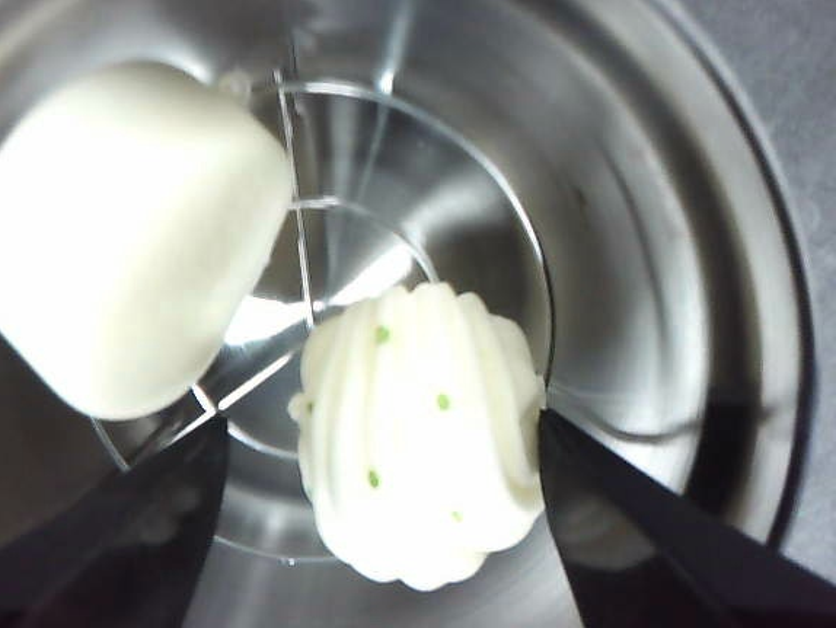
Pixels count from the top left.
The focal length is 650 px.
Question: Side of the smooth pillow-shaped bun at (123, 235) with respect to the end effector: left or right?
Answer: left

Question: lateral offset of the pleated bun at (423, 439) from the gripper fingers, in cm?
Answer: right by 0.6 centimetres

Question: If the hand keeps moving straight where it points, how far until the fingertips are level with the small steamer, in cm?
Answer: about 5.6 centimetres

Question: Where does the small steamer sit laterally compared with the fingertips, in cm?
Answer: right by 7.0 centimetres

